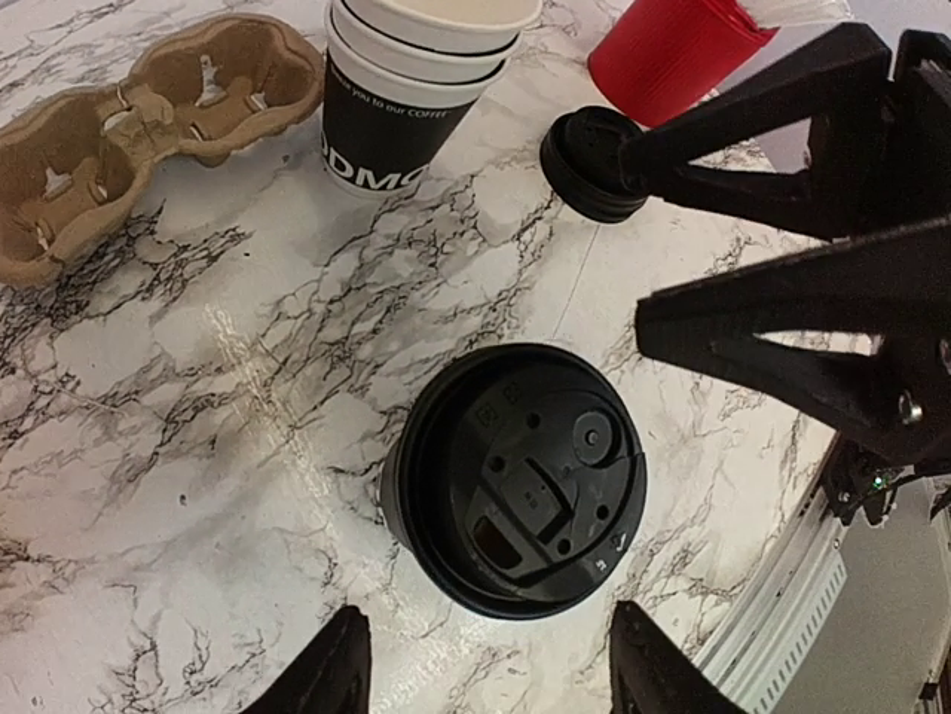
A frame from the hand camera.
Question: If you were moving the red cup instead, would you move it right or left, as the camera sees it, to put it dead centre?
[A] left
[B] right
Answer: [A] left

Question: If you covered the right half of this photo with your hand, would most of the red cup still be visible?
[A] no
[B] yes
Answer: [A] no

